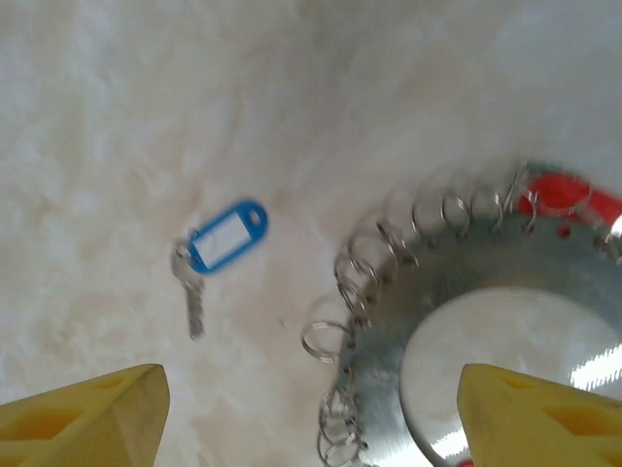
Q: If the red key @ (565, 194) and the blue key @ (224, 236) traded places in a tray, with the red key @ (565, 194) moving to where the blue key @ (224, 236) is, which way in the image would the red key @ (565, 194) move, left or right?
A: Left
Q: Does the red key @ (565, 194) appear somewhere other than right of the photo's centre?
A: No
